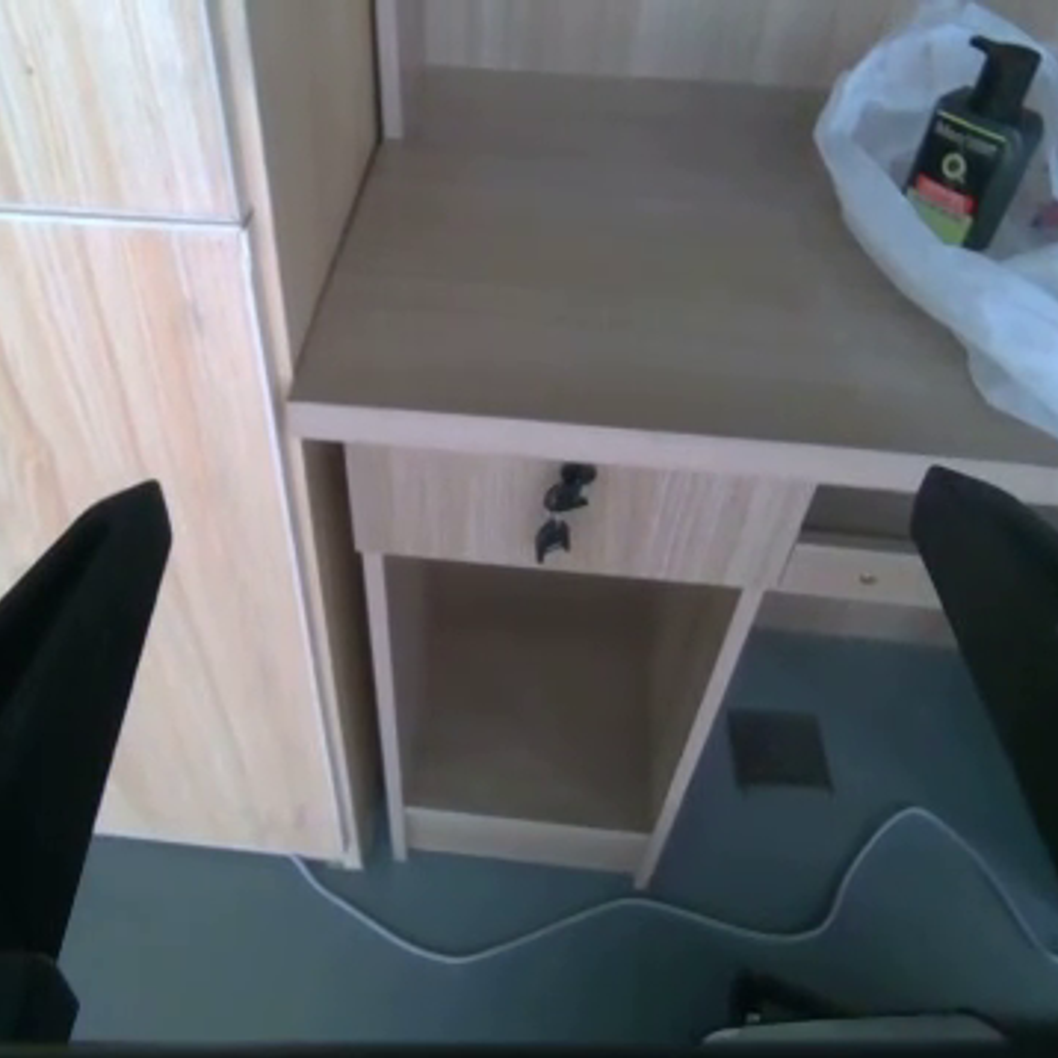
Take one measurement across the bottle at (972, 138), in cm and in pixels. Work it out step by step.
Physical size ~ 6.4 cm
Endpoints: (932, 119), (1026, 163)
Size in the image = sqrt((1026 - 932)**2 + (163 - 119)**2) = 104 px
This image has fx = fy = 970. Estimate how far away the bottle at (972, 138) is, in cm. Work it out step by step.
Depth = focal length * physical size / size in the image = 970 * 6.4 / 104 = 59.7 cm
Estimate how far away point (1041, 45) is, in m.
0.628
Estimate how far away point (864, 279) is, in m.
0.655
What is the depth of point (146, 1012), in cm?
99.3
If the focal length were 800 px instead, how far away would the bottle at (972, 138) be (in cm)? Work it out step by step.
Depth = focal length * physical size / size in the image = 800 * 6.4 / 104 = 49.2 cm
